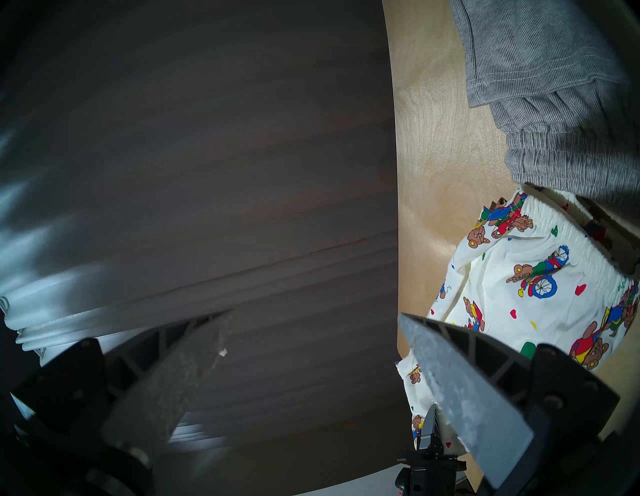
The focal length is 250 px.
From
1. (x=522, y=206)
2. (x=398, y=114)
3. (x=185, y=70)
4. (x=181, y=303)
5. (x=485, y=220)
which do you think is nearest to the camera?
(x=522, y=206)

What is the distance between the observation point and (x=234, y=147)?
0.779 meters

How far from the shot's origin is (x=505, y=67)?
14.8 centimetres

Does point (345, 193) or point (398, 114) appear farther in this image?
point (345, 193)

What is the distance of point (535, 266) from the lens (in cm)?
17.8

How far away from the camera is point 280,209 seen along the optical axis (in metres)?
0.924

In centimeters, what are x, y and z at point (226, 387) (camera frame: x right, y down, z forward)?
(-54.4, 86.0, 138.5)

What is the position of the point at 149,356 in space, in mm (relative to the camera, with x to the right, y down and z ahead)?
(-52, 35, 69)

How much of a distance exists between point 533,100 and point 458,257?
16.5 cm

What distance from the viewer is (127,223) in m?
0.829

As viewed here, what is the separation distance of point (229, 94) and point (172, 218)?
1.560ft

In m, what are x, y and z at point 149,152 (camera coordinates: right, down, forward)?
(-0.548, -0.306, 0.728)

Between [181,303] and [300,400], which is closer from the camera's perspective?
[181,303]

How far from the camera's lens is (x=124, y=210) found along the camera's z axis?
2.630 ft

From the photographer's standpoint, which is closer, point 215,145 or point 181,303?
point 215,145

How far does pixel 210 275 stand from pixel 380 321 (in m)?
0.928

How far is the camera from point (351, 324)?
51.47 inches

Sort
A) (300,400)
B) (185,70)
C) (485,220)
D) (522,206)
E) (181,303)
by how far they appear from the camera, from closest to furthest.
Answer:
(522,206) → (485,220) → (185,70) → (181,303) → (300,400)

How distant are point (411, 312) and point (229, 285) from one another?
0.791m

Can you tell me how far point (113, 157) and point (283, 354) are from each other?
3.935ft

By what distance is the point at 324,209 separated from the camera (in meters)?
0.960

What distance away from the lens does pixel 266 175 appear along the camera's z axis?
2.792 feet

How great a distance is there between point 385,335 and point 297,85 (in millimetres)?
1331
